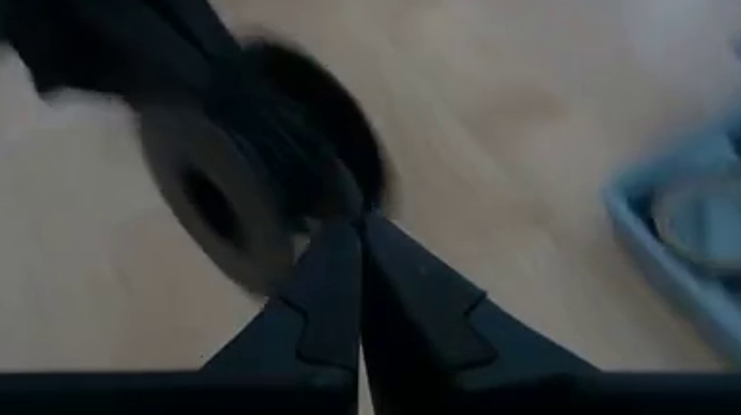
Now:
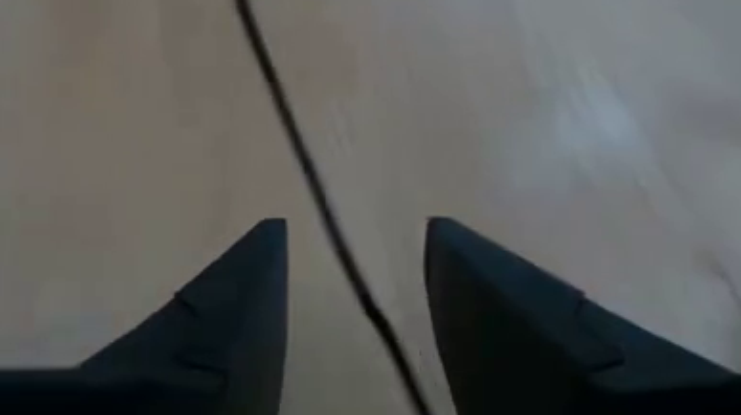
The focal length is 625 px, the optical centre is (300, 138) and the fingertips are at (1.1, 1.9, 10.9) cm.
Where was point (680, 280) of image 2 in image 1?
[515, 237]
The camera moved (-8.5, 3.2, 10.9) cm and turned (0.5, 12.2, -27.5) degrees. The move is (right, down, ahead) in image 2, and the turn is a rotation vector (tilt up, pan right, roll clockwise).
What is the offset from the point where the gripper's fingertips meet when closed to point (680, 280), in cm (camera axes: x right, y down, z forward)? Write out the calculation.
Match in image 1: (515, 237)
Lens distortion: small
Without the rotation = (515, 237) rotated by (-0.5, -12.2, 27.5) degrees = (312, 293)
Shift in x = 312 - 680 = -368 px
Pixels from centre = 312 - 300 = 12 px
Depth = (focal length * move right - pixels from centre * move ahead) / shift = (625 * (-8.5) - 12 * 10.9) / (-368) = (-5312.5 - 130.8) / (-368) = -5443.3 / (-368) = 14.8 cm
Right of the camera = (x - centre x) * depth / focal length = (680 - 300) * 14.8 / 625 = 9.0 cm
Down from the camera = (y - centre y) * depth / focal length = (280 - 138) * 14.8 / 625 = 3.4 cm
From the fingertips = (right, down, depth) - fingertips = (9.0, 3.4, 14.8) - (1.1, 1.9, 10.9) = (7.9, 1.5, 3.9) cm
Is that point where the fingertips would close? no
